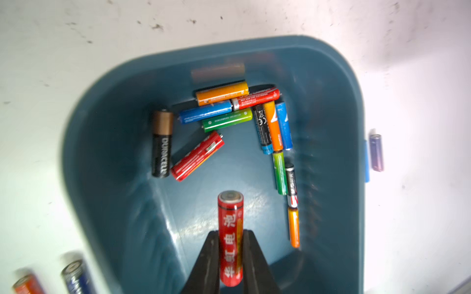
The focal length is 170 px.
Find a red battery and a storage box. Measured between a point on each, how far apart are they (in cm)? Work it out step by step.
Red battery: at (230, 216), depth ≈ 8.0 cm
Storage box: at (102, 157), depth ≈ 8.7 cm
Difference in the image plane ≈ 7.3 cm
Depth difference = 8.7 − 8.0 = 0.7 cm
Distance = √(difference in the image plane² + depth difference²) = √(7.3² + 0.7²) = 7.3 cm
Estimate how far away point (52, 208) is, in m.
0.13
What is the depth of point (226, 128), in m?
0.15
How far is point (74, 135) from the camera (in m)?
0.07
